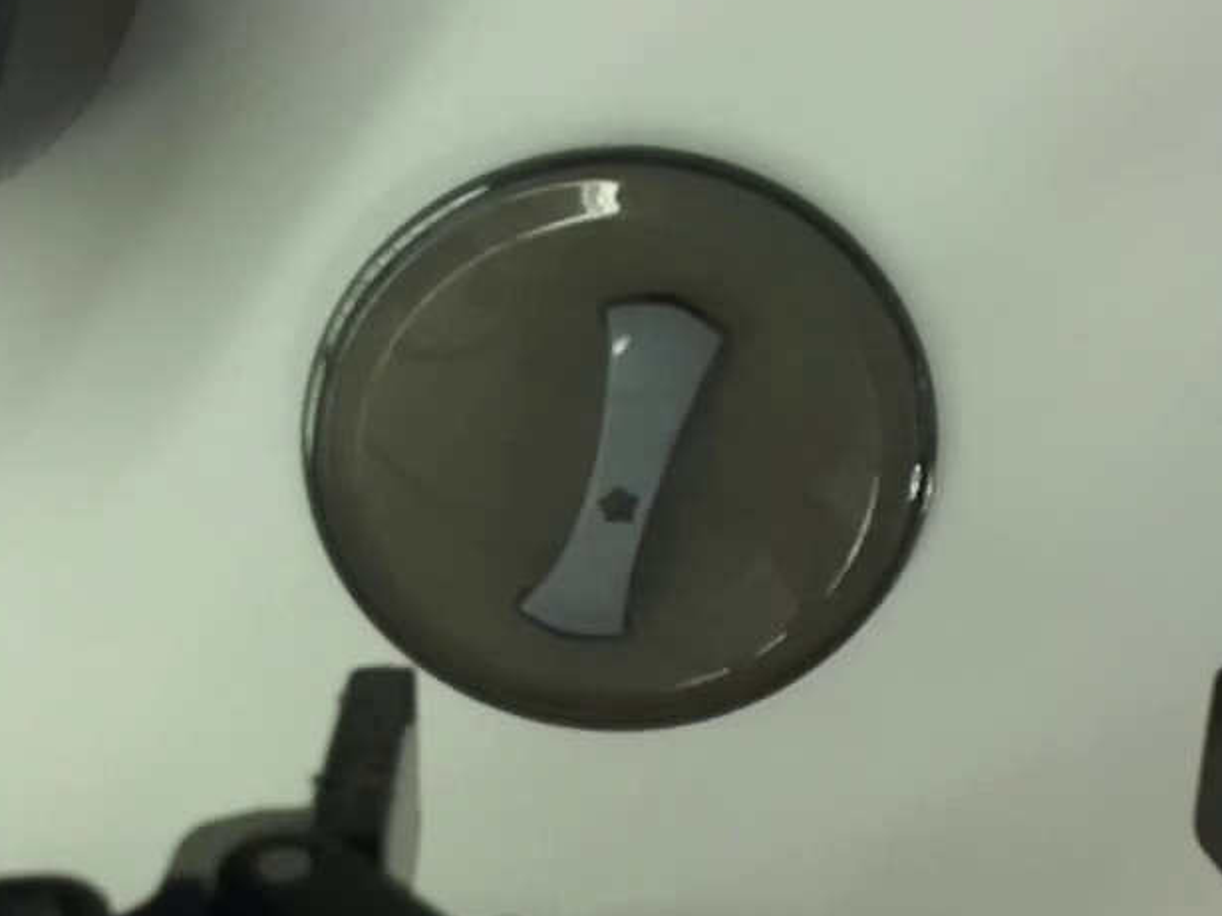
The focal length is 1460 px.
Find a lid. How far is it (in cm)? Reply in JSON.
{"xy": [618, 438], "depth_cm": 25.8}
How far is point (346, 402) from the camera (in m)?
0.256
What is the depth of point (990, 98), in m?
0.232
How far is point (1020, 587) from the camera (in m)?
0.272
